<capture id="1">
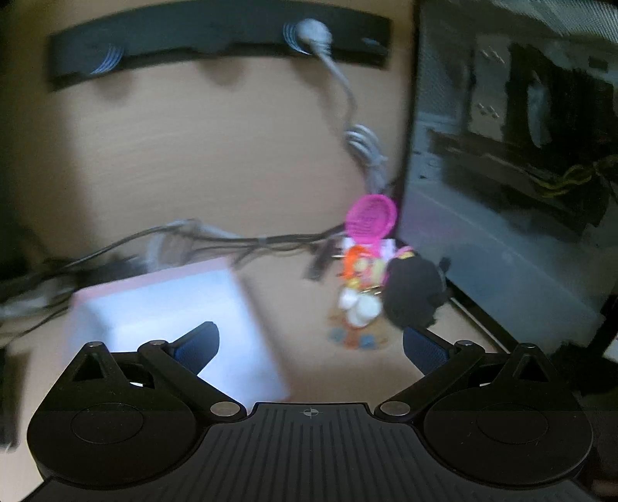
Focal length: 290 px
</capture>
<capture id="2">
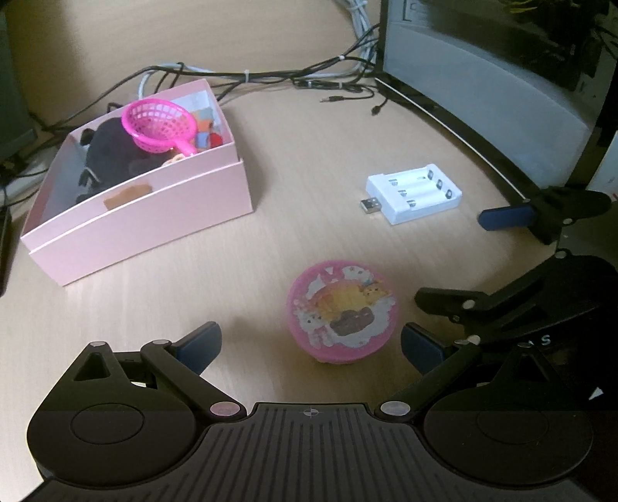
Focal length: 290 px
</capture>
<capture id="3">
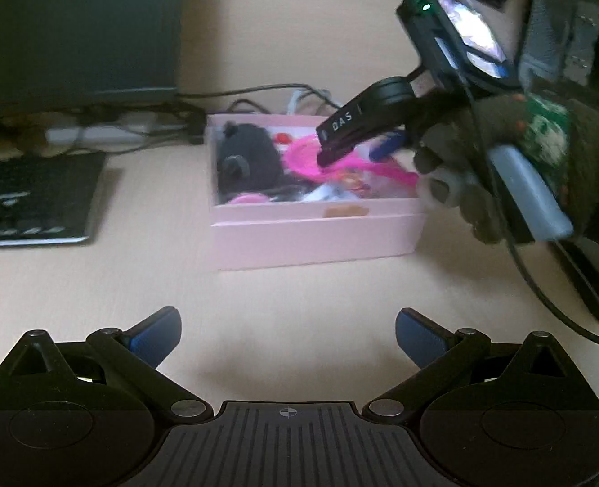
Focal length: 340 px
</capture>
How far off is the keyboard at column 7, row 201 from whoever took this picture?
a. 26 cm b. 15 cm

a. 26 cm

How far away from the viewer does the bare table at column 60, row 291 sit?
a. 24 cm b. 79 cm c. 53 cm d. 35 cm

a. 24 cm

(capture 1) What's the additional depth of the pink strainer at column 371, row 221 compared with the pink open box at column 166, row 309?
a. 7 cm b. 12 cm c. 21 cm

b. 12 cm

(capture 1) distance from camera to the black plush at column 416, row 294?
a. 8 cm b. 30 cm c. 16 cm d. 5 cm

b. 30 cm

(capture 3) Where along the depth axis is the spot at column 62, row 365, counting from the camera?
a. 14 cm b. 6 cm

b. 6 cm

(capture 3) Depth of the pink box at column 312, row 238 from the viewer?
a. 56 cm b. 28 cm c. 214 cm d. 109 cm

b. 28 cm

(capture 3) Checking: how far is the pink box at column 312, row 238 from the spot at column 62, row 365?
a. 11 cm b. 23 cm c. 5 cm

b. 23 cm

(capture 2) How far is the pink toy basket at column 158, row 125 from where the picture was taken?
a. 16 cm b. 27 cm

b. 27 cm

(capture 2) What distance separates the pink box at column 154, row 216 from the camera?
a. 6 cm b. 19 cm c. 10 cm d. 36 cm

b. 19 cm

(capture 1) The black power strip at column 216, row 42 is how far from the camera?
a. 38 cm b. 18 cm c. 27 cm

c. 27 cm

